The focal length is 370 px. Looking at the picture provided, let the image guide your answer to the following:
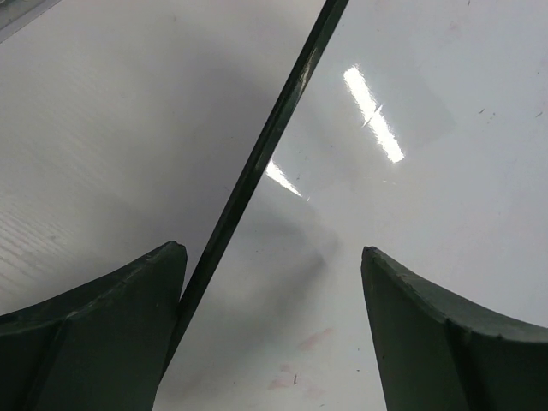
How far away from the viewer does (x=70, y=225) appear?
0.611 feet

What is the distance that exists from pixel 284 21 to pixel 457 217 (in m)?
0.22

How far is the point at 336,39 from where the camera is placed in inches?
5.04

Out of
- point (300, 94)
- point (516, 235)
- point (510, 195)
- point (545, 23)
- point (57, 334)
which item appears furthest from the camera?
point (516, 235)

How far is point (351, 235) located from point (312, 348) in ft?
0.21

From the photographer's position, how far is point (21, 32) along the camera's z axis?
0.612 feet

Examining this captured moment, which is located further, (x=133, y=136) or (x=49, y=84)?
(x=133, y=136)

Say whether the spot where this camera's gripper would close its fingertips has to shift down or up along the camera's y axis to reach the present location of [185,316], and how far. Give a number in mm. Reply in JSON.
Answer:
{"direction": "down", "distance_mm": 24}

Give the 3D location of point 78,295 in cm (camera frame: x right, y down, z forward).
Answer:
(-4.8, 2.2, 9.1)

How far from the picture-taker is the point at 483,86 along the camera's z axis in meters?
0.18

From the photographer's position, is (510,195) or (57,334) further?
(510,195)

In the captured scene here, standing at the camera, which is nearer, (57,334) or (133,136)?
(57,334)

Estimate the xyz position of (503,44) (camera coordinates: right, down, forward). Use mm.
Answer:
(108, -76, 172)

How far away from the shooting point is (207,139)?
0.25 meters

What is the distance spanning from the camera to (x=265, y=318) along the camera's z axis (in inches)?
6.42

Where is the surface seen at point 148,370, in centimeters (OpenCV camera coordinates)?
(-3.8, 5.0, 11.3)

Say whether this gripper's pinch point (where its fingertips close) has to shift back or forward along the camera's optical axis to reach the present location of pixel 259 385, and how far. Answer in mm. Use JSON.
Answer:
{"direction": "forward", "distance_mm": 29}

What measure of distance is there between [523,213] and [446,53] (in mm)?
155

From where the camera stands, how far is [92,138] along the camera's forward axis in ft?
0.66

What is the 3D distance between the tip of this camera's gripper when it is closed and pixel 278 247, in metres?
0.004

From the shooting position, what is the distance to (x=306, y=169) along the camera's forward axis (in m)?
0.14

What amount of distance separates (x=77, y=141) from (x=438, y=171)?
0.19m

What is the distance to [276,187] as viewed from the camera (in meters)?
0.14

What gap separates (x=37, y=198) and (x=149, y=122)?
0.07m

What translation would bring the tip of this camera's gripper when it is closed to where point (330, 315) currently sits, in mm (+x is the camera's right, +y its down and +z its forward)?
(30, 37, 36)

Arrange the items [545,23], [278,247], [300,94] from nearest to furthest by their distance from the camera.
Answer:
[300,94]
[278,247]
[545,23]

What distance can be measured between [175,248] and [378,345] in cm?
7.9
